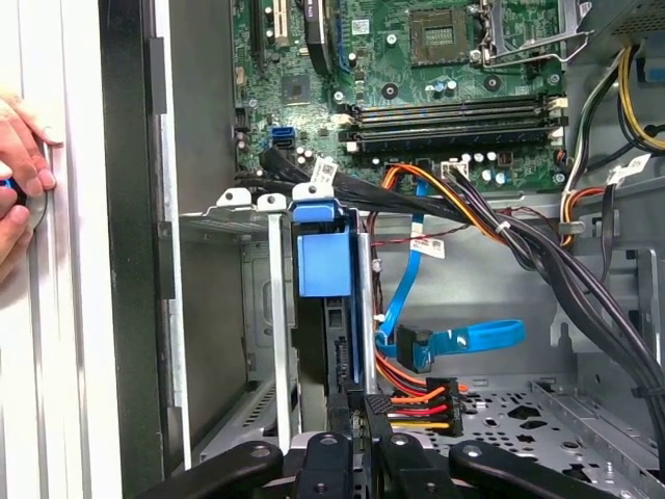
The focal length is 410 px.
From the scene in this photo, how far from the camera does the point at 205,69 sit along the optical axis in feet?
0.849

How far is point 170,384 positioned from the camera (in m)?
0.170

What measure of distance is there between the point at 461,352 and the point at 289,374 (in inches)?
3.31

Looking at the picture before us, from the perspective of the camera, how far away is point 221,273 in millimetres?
284

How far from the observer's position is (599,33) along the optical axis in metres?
0.265

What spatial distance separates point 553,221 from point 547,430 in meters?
0.148

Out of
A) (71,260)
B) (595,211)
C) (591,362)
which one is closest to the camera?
(595,211)

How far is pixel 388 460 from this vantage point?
10.4 cm

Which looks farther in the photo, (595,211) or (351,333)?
(595,211)

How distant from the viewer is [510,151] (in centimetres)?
30.0

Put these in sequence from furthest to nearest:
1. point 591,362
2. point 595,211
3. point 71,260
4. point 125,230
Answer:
point 71,260 → point 591,362 → point 595,211 → point 125,230

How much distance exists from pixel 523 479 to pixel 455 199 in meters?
0.188

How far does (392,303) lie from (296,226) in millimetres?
107

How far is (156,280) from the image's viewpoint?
6.51 inches

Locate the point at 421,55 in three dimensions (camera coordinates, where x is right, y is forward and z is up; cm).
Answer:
(6.9, 30.9, 14.9)

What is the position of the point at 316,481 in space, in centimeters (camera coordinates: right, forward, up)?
(-0.3, 8.8, -4.9)

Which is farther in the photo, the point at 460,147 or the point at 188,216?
the point at 460,147

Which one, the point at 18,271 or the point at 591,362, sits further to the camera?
the point at 18,271

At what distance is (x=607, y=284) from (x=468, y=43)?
196 millimetres

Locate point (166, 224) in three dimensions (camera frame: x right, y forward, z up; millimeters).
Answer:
(-67, 170, 12)

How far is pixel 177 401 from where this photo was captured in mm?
170

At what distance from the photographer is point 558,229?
0.303 meters

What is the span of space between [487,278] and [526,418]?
0.106 meters
